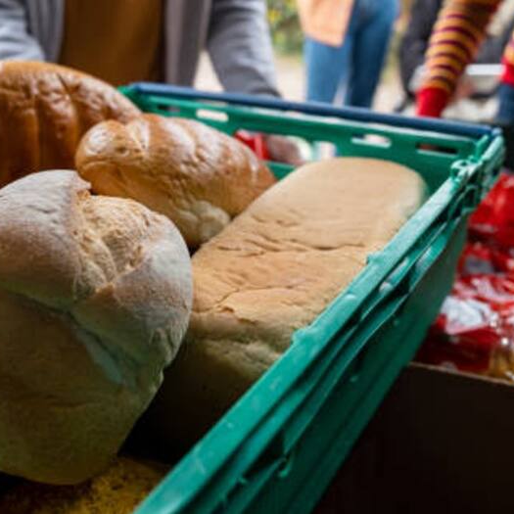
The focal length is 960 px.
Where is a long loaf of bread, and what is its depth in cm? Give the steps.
Location: (275, 281)
Endpoints: (150, 428), (379, 162)
Apparent span = sqrt((379 - 150)**2 + (428 - 162)**2) = 351 px
Actual span ~ 24.2 cm
Distance from the camera = focal length * actual span / apparent span = 960 * 24.2 / 351 = 66.2 cm
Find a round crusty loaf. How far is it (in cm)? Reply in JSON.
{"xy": [48, 330], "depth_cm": 53.7}
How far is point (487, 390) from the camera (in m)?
0.82
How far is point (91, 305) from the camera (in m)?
0.54
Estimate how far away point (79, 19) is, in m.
1.15
